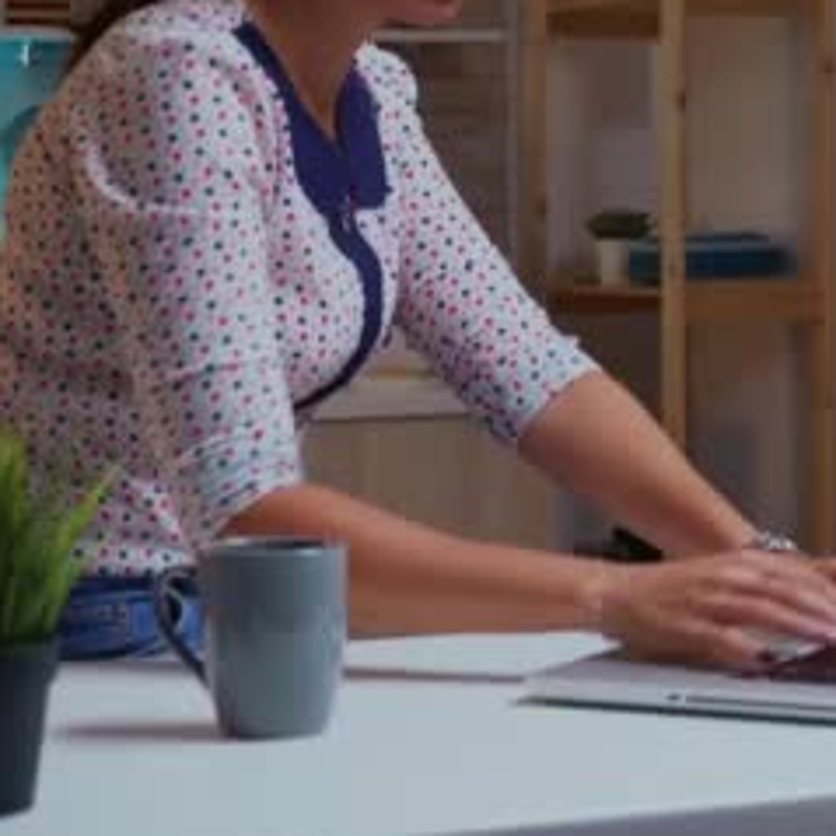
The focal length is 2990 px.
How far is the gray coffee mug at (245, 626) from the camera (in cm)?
163.7
